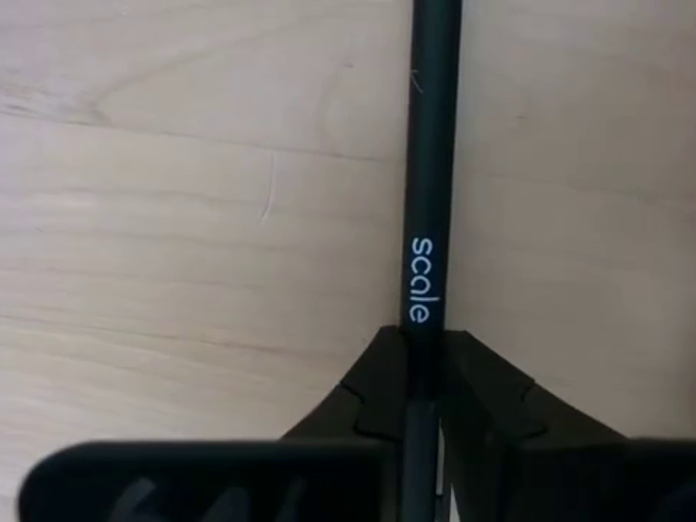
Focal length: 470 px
Input: Tell me the distance between the camera and the black pen @ (x=429, y=160). Report lengths in inches. Answer in JSON.
Output: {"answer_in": 3.5}
Input: Tell me the distance between the camera and the point at (x=564, y=100). Report lengths in inches. Answer in JSON.
Output: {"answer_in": 3.6}
Input: Tell me the distance between the camera and the point at (x=638, y=118). Report lengths in inches. Answer in JSON.
Output: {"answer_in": 3.6}
